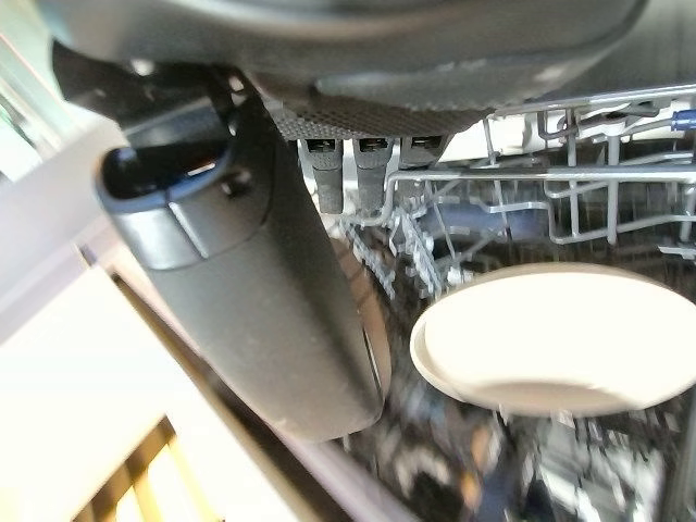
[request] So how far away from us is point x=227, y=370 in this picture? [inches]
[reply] Point x=227, y=370 sits about 3 in away.
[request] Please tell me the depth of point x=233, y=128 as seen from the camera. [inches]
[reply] Its depth is about 2 in.
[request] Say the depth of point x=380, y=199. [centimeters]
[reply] I'd say 18 cm.
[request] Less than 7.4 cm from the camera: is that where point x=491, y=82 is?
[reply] Yes
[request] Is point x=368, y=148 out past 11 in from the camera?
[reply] No
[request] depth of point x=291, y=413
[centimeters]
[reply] Roughly 9 cm.
